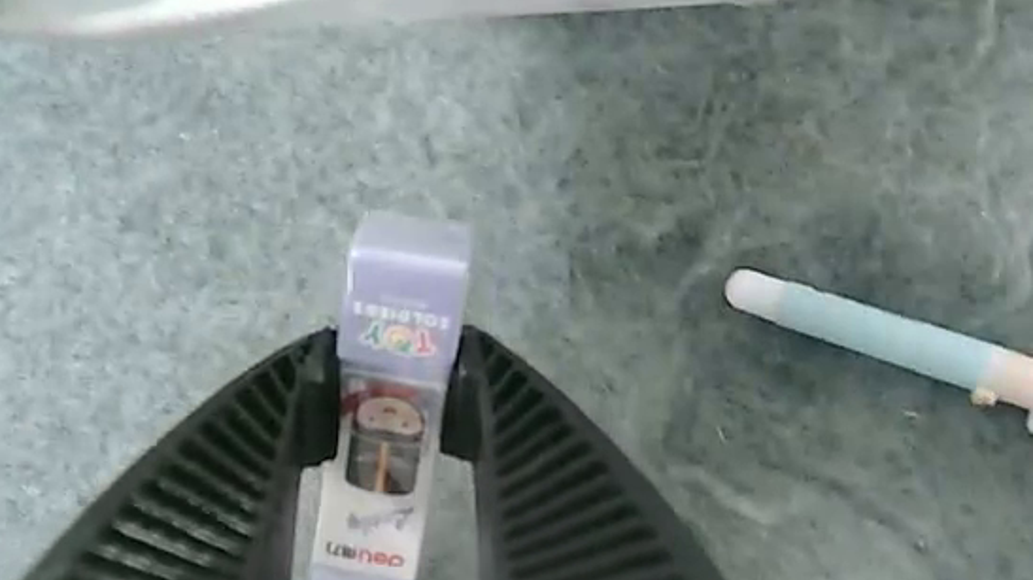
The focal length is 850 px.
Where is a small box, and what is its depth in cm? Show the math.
Location: (405, 278)
Endpoints: (343, 408), (440, 422)
Apparent size = sqrt((440 - 343)^2 + (422 - 408)^2) = 98 px
Real size: about 1.5 cm
Depth = focal length * real size / apparent size = 850 * 1.5 / 98 = 13.0 cm
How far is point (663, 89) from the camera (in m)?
0.268
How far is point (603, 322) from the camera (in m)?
0.254
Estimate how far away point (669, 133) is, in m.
0.262
